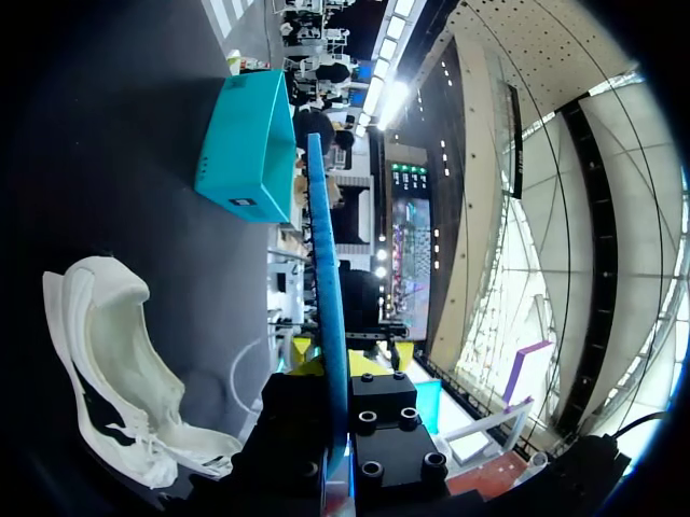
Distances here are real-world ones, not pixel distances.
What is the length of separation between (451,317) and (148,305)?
661.3cm

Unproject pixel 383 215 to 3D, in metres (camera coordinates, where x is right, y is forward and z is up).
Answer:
(1.220, 6.683, 1.453)

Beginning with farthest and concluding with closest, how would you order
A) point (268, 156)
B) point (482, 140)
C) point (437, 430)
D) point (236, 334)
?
point (482, 140) > point (437, 430) > point (268, 156) > point (236, 334)

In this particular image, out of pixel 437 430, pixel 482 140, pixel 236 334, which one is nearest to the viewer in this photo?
pixel 236 334

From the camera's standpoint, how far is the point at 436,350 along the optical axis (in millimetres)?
6008

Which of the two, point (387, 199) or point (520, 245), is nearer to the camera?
point (520, 245)

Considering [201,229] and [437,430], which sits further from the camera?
[437,430]

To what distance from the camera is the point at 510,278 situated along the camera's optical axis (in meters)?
4.49

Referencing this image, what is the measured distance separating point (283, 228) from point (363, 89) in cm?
536.6

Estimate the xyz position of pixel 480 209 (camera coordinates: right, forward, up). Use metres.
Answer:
(3.638, 5.125, 1.450)

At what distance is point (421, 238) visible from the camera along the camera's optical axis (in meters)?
6.54

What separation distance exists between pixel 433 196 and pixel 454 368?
17.144 feet

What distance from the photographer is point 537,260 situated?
155.28 inches

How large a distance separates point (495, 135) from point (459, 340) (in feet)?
19.52

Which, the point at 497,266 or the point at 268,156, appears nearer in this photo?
the point at 268,156

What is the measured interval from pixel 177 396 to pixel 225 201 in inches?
16.09

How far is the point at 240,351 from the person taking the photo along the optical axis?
2.015 ft

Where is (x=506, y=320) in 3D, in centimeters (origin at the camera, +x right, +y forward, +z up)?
(390.3, 430.9, -134.2)

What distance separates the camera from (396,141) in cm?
651.9

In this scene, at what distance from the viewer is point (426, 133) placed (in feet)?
20.74

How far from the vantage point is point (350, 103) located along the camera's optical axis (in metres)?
5.28

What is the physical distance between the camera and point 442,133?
5.82 meters

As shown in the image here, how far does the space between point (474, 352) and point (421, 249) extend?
132.79 inches
